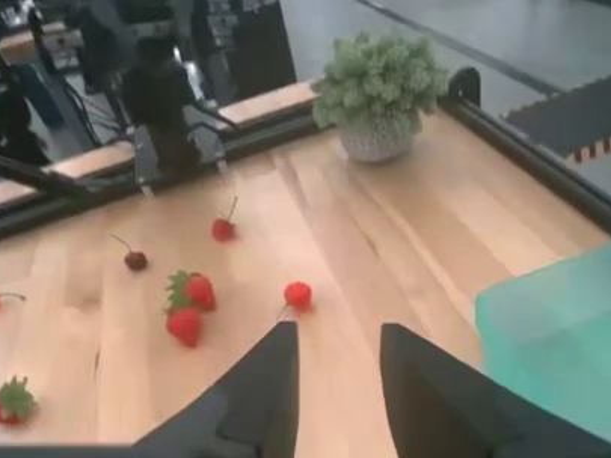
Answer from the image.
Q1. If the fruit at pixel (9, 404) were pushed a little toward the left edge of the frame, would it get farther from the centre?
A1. yes

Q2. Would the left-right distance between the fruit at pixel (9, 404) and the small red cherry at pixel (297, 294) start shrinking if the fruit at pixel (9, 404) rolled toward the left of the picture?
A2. no

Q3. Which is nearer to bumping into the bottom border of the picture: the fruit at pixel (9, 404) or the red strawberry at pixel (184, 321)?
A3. the fruit

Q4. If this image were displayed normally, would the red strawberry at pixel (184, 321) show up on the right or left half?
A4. left

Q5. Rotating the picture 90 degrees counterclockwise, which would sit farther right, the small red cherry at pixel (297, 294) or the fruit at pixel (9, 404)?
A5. the fruit

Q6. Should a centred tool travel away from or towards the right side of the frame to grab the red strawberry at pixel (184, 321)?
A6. away from

